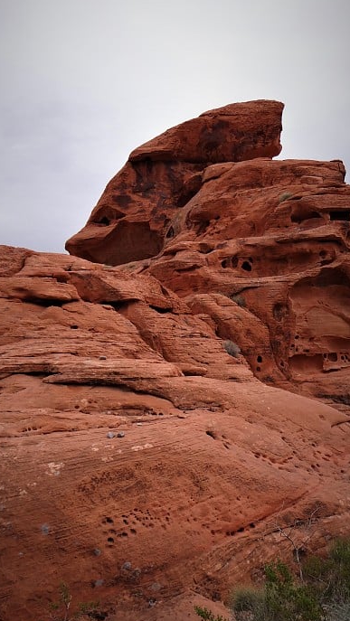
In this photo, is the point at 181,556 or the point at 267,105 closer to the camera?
the point at 181,556

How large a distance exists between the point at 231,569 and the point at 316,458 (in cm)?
419

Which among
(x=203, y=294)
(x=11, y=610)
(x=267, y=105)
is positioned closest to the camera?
(x=11, y=610)

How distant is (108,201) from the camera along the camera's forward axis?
1184 inches

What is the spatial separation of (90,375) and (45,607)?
417 cm

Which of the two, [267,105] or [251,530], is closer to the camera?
[251,530]

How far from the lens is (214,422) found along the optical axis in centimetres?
974

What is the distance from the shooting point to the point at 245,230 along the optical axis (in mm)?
21486

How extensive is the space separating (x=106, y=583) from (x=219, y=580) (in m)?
1.75

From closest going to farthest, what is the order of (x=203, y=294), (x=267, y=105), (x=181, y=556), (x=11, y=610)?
(x=11, y=610) < (x=181, y=556) < (x=203, y=294) < (x=267, y=105)

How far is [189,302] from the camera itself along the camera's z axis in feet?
53.0

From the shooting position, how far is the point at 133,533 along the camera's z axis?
703 cm

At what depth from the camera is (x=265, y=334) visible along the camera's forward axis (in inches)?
663

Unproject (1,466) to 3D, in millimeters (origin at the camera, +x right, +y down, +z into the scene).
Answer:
(-2598, 2336, 6747)

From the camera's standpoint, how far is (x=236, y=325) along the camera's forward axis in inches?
629

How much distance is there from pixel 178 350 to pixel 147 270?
805cm

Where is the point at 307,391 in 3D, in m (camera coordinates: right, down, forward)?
(4.83, 2.97, 16.72)

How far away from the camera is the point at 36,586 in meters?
6.07

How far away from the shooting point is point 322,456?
35.6 feet

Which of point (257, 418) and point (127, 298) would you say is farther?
point (127, 298)

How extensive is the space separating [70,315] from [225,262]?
996 centimetres

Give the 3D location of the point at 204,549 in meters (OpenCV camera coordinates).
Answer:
(0.48, 3.84, 7.38)

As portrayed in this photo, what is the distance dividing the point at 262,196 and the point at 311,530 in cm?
1652
